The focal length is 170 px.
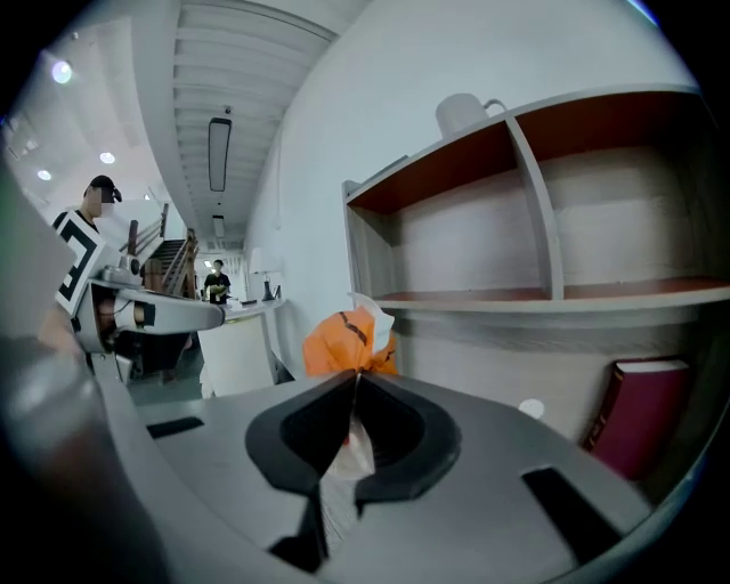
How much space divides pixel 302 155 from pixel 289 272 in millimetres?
712

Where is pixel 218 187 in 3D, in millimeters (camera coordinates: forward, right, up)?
(1652, -1908, 1327)

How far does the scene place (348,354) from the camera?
117 mm

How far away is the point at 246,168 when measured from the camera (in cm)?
181.3

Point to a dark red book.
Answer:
(638, 416)

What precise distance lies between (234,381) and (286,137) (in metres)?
1.680

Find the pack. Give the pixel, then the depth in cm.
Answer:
(345, 340), 12.3 cm

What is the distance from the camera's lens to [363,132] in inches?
17.43

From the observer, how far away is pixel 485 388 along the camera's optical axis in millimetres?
273

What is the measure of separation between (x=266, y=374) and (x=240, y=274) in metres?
4.192

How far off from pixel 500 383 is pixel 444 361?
12.4 cm

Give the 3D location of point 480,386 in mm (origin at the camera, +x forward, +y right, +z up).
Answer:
(280, 233, -195)

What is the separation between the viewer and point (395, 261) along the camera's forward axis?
1.375 ft

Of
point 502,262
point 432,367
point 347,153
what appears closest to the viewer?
point 502,262

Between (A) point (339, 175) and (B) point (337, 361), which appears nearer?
(B) point (337, 361)

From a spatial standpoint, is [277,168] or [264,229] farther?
[264,229]

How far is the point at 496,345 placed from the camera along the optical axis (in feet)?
0.851

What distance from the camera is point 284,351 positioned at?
1407mm

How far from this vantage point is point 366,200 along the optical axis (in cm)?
32.9
